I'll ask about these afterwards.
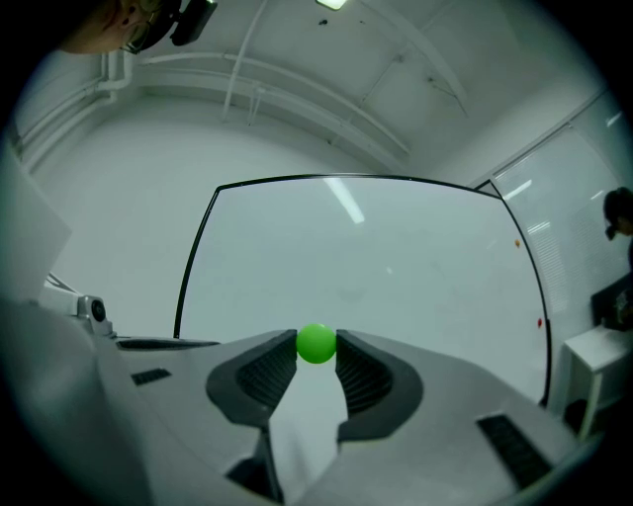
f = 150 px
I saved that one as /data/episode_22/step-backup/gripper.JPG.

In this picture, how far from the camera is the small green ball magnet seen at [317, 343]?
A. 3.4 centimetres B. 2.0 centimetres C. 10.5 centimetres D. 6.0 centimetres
C

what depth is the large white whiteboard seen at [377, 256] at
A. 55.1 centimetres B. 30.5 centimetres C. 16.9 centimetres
B

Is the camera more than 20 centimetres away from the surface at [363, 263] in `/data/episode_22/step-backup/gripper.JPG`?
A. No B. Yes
B

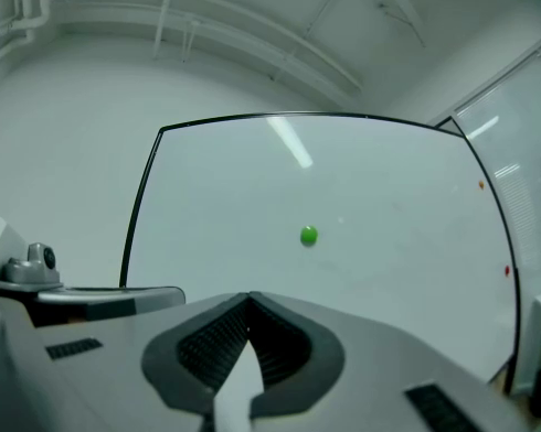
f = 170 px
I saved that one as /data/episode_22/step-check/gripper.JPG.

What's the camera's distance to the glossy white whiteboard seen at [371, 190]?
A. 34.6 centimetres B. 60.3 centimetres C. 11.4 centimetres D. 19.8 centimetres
A

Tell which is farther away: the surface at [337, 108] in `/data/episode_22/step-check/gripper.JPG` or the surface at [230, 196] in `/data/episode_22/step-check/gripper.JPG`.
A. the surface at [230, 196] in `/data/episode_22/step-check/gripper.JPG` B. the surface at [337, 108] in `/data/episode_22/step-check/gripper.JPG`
B

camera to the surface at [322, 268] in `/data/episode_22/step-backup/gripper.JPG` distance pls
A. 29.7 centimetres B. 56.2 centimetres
A

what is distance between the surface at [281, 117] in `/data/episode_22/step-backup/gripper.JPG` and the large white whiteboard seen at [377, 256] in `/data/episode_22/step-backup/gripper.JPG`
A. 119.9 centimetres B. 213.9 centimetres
B

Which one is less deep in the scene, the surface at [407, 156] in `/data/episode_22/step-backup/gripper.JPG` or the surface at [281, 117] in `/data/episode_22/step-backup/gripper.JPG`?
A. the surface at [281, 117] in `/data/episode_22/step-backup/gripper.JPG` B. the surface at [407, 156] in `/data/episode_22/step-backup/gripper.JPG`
A

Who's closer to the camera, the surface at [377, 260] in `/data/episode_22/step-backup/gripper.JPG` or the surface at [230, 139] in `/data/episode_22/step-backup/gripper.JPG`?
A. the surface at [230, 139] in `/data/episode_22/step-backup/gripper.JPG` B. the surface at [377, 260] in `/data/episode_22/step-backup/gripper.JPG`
B

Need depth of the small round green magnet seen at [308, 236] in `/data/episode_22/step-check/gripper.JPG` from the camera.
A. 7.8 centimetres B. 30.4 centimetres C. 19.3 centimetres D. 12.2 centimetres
B

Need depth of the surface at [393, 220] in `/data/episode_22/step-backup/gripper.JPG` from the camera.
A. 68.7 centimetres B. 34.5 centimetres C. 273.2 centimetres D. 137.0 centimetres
B

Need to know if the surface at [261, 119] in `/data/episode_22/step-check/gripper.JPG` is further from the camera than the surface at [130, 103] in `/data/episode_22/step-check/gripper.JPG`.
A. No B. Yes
A

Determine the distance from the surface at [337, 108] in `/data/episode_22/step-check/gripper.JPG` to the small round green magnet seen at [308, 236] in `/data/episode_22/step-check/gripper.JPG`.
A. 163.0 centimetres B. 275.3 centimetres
B

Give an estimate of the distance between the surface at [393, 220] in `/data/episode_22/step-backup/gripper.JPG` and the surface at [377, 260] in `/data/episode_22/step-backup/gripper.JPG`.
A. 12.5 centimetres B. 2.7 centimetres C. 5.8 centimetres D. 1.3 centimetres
A

